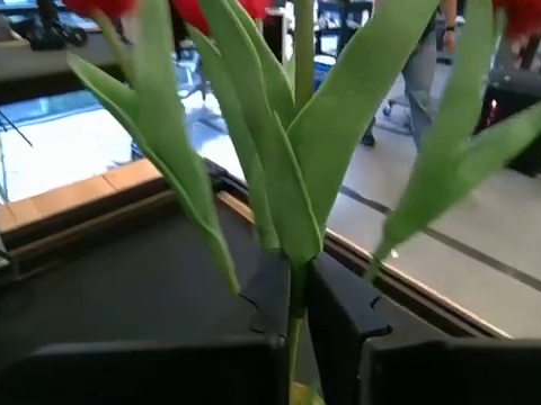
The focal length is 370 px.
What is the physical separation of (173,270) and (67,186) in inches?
9.67

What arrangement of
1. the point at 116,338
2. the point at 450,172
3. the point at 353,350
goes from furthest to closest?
the point at 116,338 → the point at 450,172 → the point at 353,350

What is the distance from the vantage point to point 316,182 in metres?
0.109

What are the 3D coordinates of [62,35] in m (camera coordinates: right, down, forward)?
(-0.433, -0.348, 0.754)

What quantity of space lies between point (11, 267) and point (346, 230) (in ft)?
5.359

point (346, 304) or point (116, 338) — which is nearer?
point (346, 304)

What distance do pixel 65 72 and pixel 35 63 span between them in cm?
5.5

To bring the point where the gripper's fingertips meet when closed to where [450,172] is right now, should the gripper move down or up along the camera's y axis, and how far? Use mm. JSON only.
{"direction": "up", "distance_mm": 30}

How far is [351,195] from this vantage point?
2.162 m

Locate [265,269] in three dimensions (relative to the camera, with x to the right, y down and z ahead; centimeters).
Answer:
(-0.1, 1.7, 9.1)

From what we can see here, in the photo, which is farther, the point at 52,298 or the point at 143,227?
the point at 143,227

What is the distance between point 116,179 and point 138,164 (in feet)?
0.166

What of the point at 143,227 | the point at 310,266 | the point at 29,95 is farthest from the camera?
the point at 29,95

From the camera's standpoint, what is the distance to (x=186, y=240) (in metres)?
0.449

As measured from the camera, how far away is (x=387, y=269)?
1.259 ft

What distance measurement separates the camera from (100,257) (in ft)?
1.387

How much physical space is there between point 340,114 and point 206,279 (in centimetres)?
31.9

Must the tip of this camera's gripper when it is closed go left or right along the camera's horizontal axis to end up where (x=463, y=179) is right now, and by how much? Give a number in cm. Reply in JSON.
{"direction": "right", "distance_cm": 6.3}

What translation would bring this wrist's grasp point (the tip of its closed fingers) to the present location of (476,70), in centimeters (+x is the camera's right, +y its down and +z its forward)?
(6.5, -6.7, 2.4)

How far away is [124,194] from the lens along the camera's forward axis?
50.6 cm

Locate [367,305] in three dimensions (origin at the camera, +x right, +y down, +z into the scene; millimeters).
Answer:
(19, 20, 71)

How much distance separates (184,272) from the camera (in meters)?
0.402

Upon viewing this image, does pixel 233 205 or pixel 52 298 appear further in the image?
pixel 233 205

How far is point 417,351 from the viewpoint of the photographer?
0.140 ft

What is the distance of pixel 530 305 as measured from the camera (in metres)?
1.512

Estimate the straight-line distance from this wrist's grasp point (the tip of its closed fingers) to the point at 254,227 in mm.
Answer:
364
